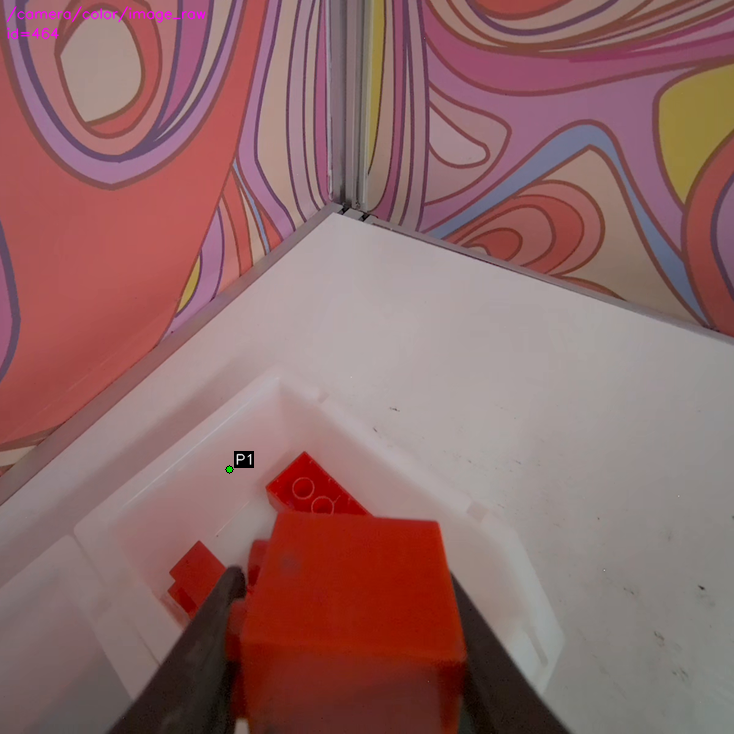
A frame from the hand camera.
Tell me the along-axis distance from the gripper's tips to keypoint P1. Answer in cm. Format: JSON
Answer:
{"estimate_cm": 11.4}
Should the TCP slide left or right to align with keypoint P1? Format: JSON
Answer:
{"estimate": "left"}
